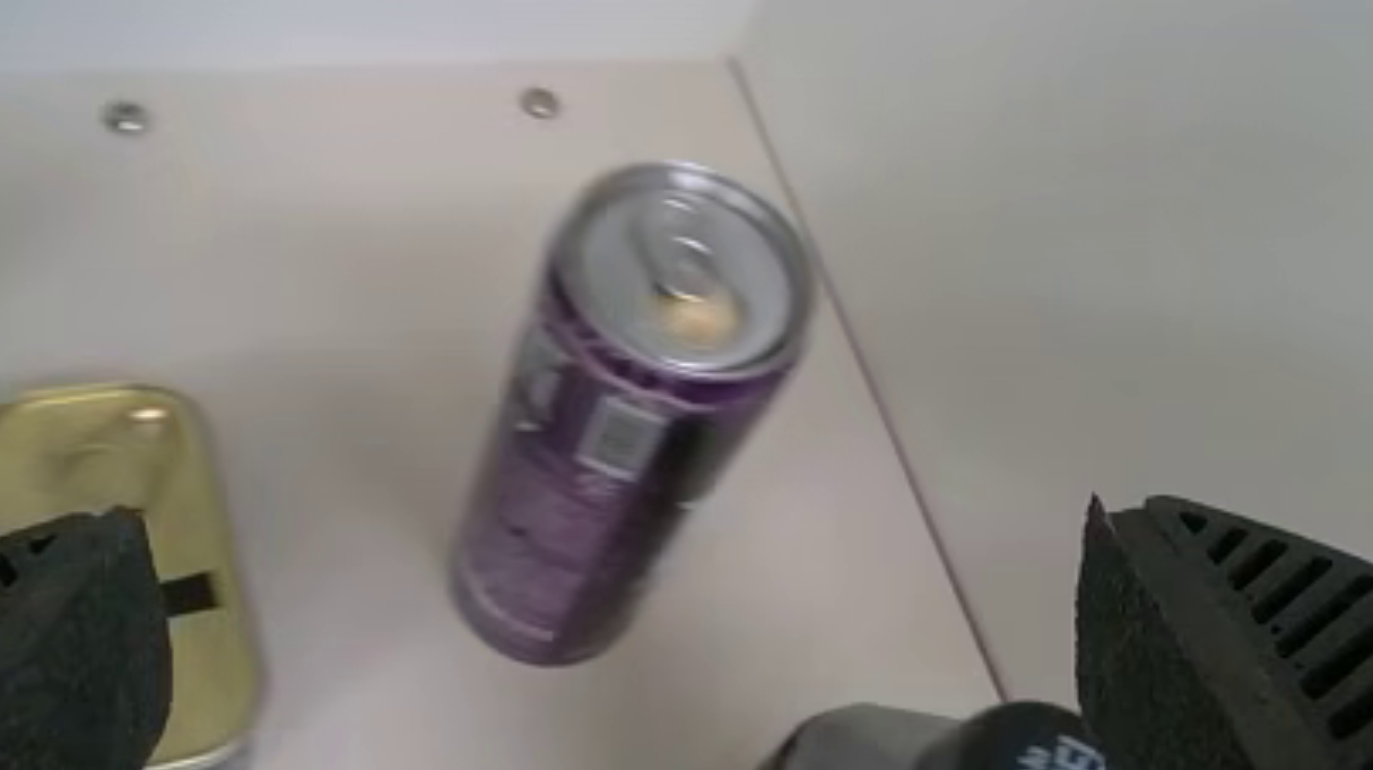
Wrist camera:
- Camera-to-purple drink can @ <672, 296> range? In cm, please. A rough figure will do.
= 27
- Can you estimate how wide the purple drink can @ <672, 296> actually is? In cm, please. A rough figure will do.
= 5
